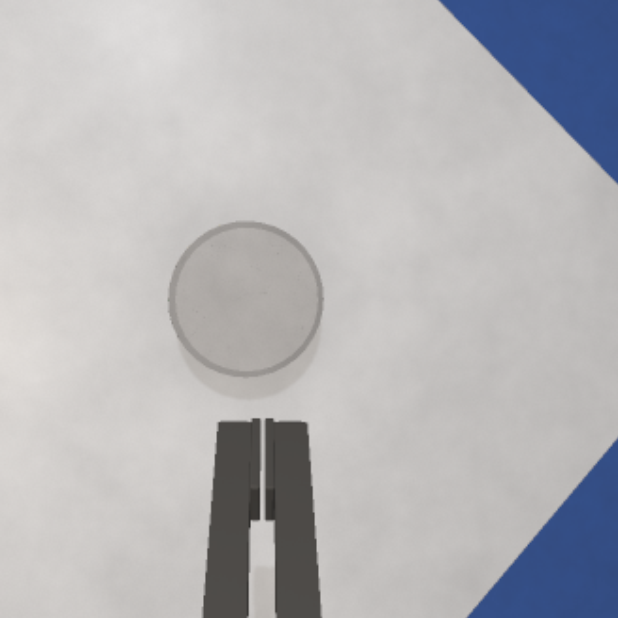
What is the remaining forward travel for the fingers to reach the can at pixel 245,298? Roughly 14.1 cm ahead of the tips.
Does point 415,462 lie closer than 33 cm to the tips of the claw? Yes.
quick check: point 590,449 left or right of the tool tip Pretty sure it's right.
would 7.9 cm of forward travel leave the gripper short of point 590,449 Yes.
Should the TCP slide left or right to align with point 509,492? Looks like right.
